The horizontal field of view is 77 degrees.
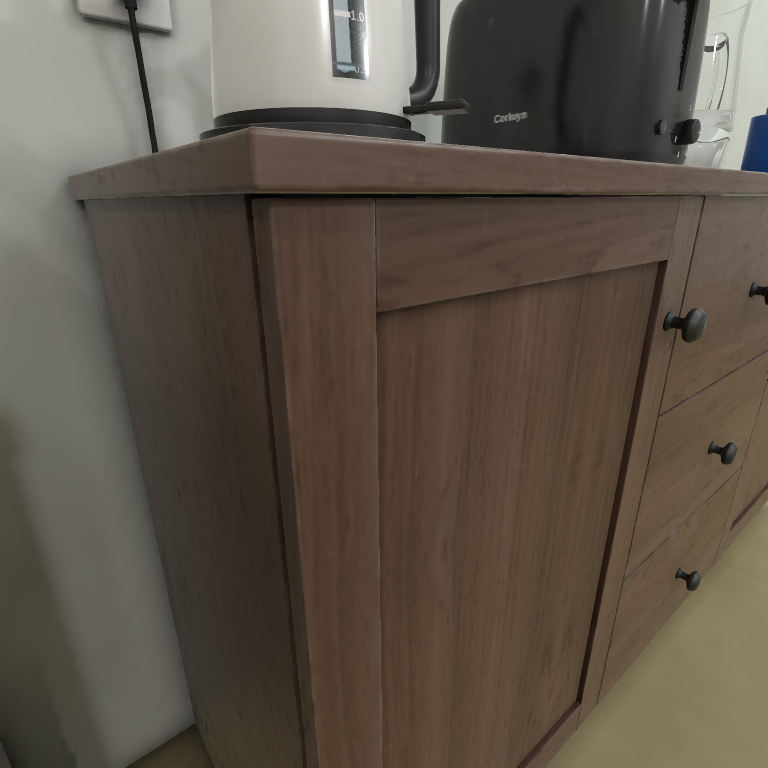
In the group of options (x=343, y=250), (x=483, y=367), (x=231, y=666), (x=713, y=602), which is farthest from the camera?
(x=713, y=602)

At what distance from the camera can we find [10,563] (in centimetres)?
54.0

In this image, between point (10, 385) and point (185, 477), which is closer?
point (185, 477)

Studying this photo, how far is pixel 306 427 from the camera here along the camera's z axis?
0.783 ft

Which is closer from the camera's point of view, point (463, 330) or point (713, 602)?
point (463, 330)

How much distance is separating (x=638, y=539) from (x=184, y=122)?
740mm

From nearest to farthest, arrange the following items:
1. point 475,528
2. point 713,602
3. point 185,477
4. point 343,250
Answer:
point 343,250, point 475,528, point 185,477, point 713,602

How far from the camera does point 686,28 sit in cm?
45.1

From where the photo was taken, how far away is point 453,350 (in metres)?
0.305

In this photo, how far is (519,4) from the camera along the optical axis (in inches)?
19.28

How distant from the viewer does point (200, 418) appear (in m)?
0.342

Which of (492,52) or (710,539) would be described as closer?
(492,52)

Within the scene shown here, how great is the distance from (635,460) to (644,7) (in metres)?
0.434

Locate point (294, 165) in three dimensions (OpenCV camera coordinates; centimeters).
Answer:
(-3.4, -8.4, 18.6)

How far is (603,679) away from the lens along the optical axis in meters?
0.698

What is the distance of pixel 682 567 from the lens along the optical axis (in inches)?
32.24

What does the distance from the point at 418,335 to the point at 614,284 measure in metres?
0.229

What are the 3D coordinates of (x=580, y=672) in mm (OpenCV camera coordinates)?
(264, 387, 648)

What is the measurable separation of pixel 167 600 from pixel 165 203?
590 millimetres

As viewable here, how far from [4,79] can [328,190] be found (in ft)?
1.435

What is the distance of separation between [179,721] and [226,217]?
831 mm

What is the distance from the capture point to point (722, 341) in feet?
2.038

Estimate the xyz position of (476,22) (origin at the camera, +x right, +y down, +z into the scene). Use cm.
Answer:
(10.2, -39.8, 53.2)
